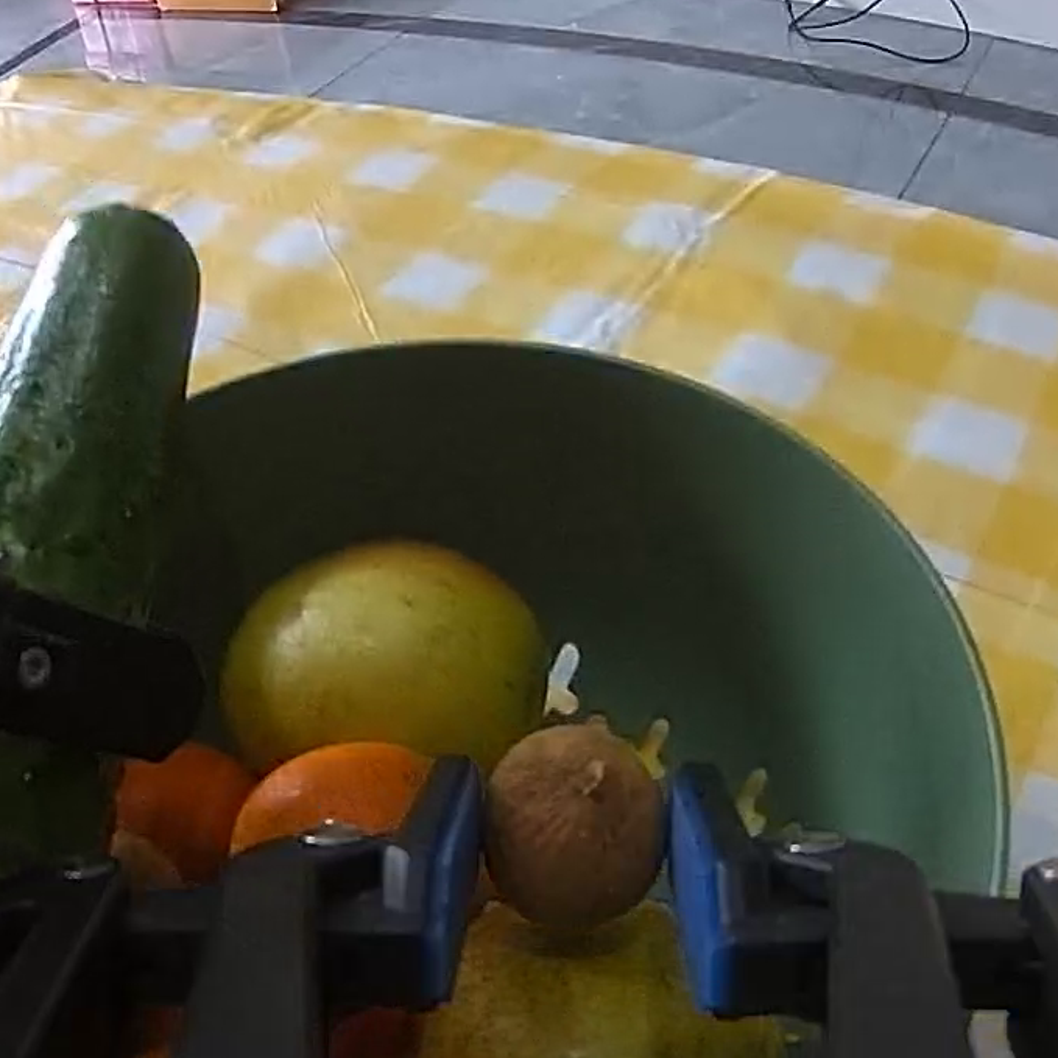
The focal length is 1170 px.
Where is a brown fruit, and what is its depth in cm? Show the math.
Position in the image: (574, 843)
Edges: (574, 723), (574, 929)
Size in pixels = 929 − 723 = 206 px
Actual size ≈ 2.5 cm
Depth = focal length × actual size / size in pixels = 1170 × 2.5 / 206 = 14.2 cm
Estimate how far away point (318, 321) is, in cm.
38.5
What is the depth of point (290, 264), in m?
0.412
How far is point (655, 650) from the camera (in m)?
0.249
